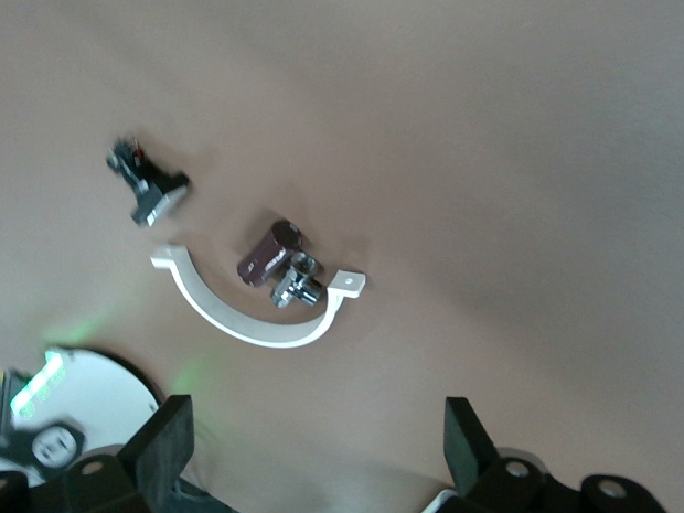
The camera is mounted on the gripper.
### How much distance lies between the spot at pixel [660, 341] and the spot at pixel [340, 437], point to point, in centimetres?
approx 35.2 cm

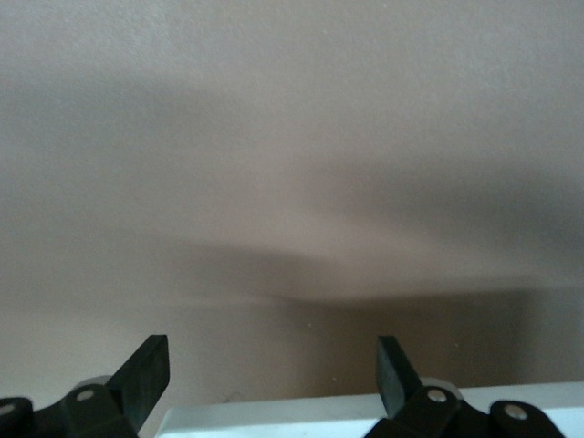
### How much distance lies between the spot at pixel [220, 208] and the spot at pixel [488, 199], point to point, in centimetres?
approx 14.6 cm

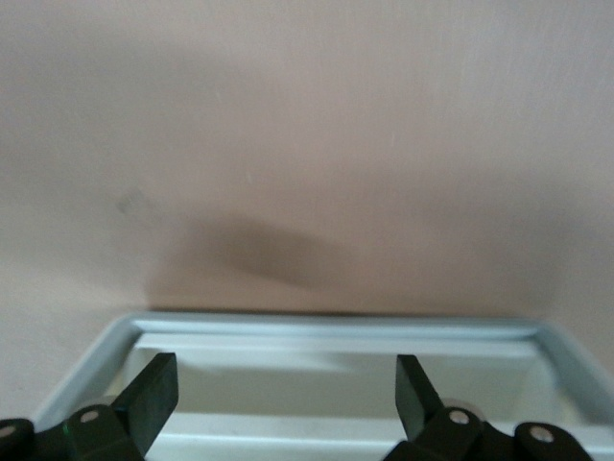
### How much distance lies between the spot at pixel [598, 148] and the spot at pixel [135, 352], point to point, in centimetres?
approx 28.5 cm

